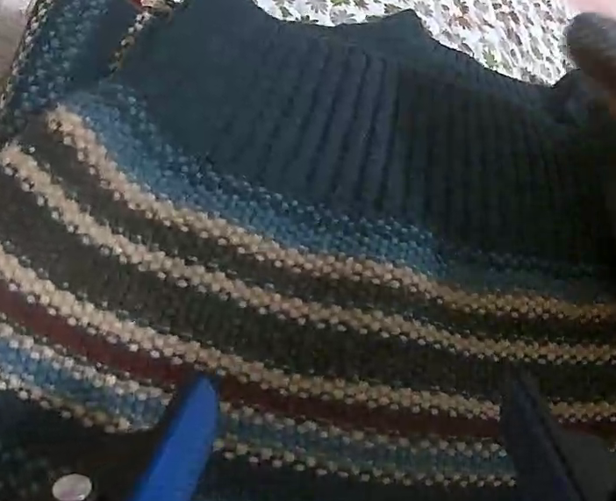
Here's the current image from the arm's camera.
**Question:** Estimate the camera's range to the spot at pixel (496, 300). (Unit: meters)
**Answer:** The estimated depth of the spot at pixel (496, 300) from the camera is 0.200 m.

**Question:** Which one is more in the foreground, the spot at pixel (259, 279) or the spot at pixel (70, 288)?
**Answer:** Comparing the spot at pixel (259, 279) and the spot at pixel (70, 288), the smaller distance from the camera belongs to the spot at pixel (70, 288).

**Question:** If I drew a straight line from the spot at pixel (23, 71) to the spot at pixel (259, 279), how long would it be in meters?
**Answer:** The spot at pixel (23, 71) and the spot at pixel (259, 279) are 0.116 m apart.

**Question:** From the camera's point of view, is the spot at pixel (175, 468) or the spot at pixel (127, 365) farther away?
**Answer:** Of the two, the spot at pixel (127, 365) and the spot at pixel (175, 468), the farther is the spot at pixel (127, 365).

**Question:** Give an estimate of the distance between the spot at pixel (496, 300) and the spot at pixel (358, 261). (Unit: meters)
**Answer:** The 3D distance between the spot at pixel (496, 300) and the spot at pixel (358, 261) comes to 0.058 m.

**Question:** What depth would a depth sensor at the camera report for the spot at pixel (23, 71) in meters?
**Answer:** The spot at pixel (23, 71) sits 0.170 m from the camera.

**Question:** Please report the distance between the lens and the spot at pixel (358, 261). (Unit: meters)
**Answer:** Measured from the camera, the spot at pixel (358, 261) is 0.189 m away.

